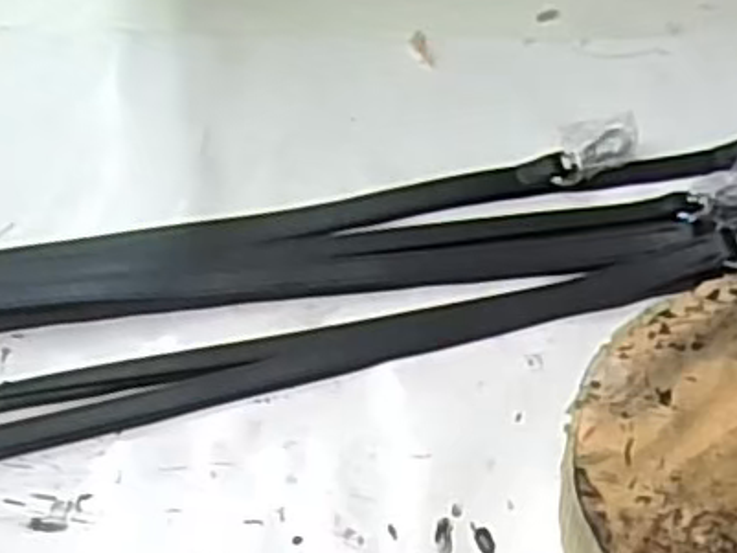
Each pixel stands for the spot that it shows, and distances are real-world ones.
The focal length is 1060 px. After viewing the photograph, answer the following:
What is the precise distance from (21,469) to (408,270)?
20.7 cm

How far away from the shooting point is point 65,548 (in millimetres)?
429

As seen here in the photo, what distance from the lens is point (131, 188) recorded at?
0.598 metres

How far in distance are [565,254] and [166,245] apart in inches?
8.11

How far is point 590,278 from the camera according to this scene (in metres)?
0.510

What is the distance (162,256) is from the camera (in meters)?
0.556

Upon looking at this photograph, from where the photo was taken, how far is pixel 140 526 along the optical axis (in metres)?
0.434

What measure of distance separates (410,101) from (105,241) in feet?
0.627

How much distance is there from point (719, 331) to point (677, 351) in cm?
2.1

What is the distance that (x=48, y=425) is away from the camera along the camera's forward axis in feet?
1.571

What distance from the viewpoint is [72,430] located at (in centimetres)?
47.5

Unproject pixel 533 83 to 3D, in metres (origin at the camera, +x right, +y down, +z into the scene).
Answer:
(0.096, -0.108, 0.629)

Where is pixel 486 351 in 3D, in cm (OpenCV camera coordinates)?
(5.5, 3.6, 49.1)

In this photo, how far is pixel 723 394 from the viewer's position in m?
0.399

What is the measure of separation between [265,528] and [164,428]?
7.4 cm

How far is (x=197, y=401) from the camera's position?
0.484m

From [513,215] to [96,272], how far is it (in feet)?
0.704

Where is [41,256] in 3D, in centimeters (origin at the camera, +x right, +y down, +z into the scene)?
(-16.8, -0.8, 55.6)
